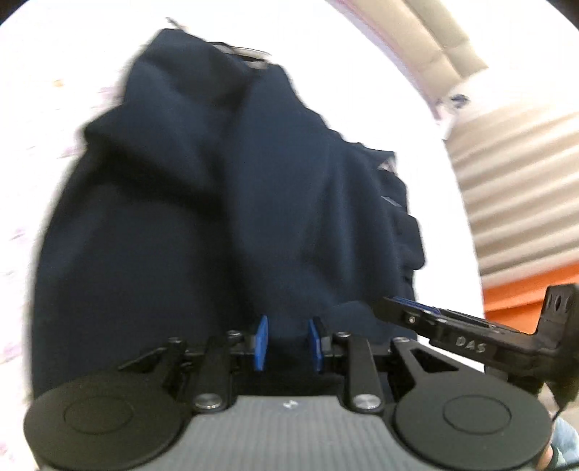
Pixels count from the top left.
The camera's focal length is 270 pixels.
The actual distance between the spot at <96, 315> and the spot at <450, 168> is close to 141.4 cm.
The spot at <450, 168> sits deeper in the scene than the spot at <96, 315>, by 98.0 cm.
From the spot at <204, 243> to the spot at <396, 136> it is 62.6 cm.
Between the spot at <204, 243> and the spot at <474, 119>, the one that lies farther from the camera is the spot at <474, 119>.
Checking the spot at <128, 160> against the spot at <429, 78>, the farther from the camera turns out to be the spot at <429, 78>.
From the spot at <474, 119> to the spot at <128, 160> it is 254.0 cm.
